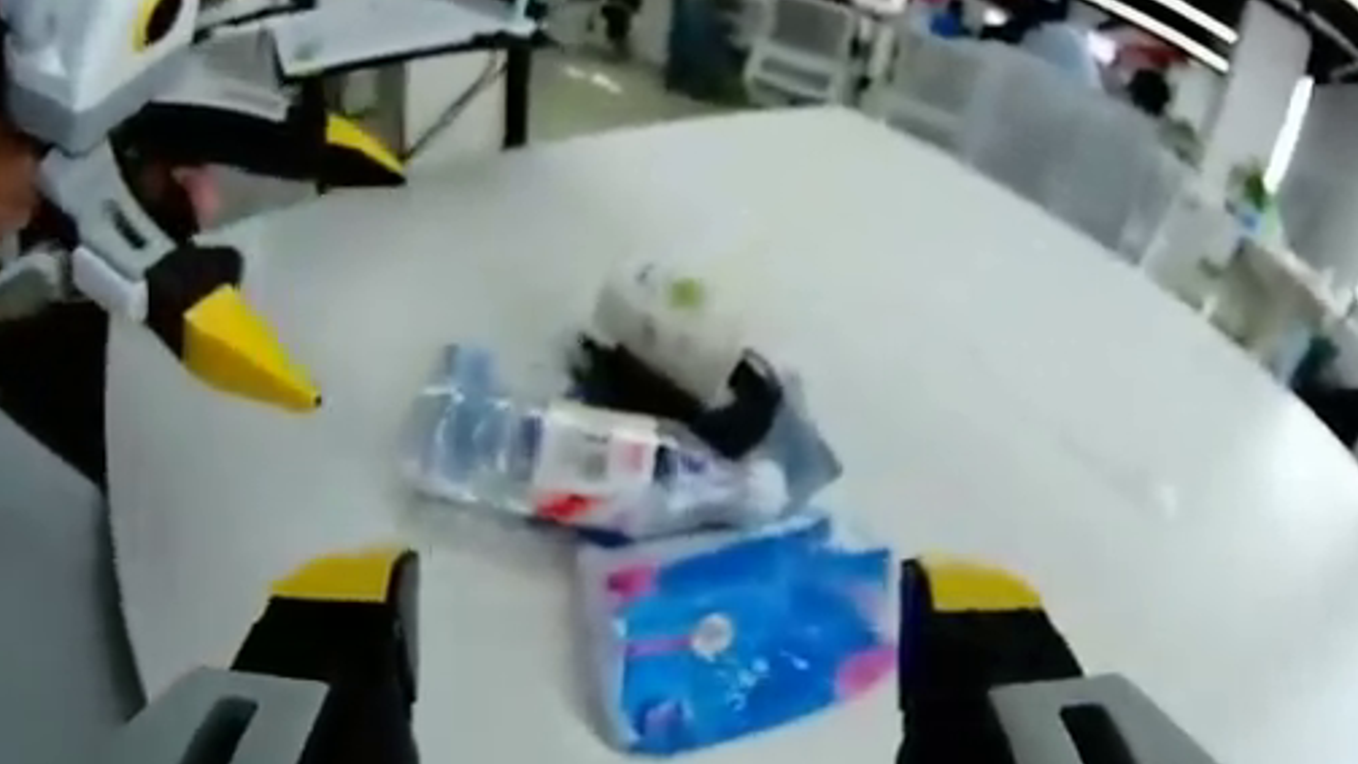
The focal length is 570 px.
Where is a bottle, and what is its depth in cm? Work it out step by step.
Location: (565, 462)
Edges: (573, 528), (616, 414)
Span in the image = √((616 - 573)² + (528 - 414)²) = 122 px
True span ≈ 5.4 cm
Distance = focal length × true span / span in the image = 570 × 5.4 / 122 = 25.2 cm
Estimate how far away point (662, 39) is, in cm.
392.8
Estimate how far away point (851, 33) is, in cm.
237.2
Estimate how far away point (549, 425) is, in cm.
23.9
